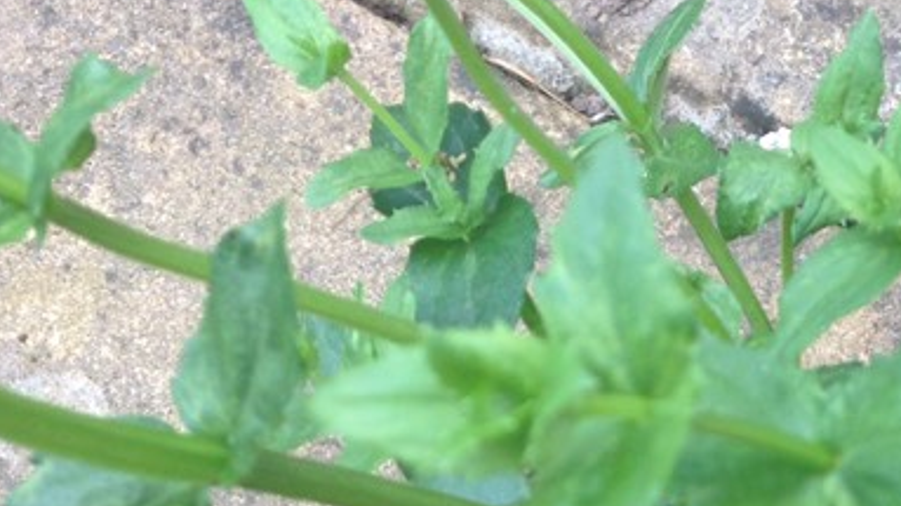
- The plant stem at x=217, y=467 closer than the surface at x=184, y=168?
A) No
B) Yes
- B) Yes
- Now find how far the surface at x=622, y=365 is from the plant stem at x=217, y=467.
A) 3.0 inches
B) 1.5 inches
- A) 3.0 inches
- Judging from the image, how far is the surface at x=184, y=168 from the green leaf at x=245, y=344?
A) 6.4 inches
B) 3.1 inches
C) 13.2 inches
- C) 13.2 inches
- What distance separates the green leaf at x=245, y=344 from the camera?
A) 19.1 inches
B) 6.4 inches
C) 11.1 inches
- A) 19.1 inches
- How far off is the surface at x=17, y=201 from whoever took this picture?
A) 30.4 inches
B) 19.5 inches
- B) 19.5 inches
- How much distance separates the camera from the surface at x=885, y=441?
A) 28.5 inches
B) 18.8 inches
- B) 18.8 inches
- how far away is the surface at x=622, y=365 from the camera in this shot
A) 17.8 inches
B) 11.1 inches
C) 28.6 inches
- A) 17.8 inches
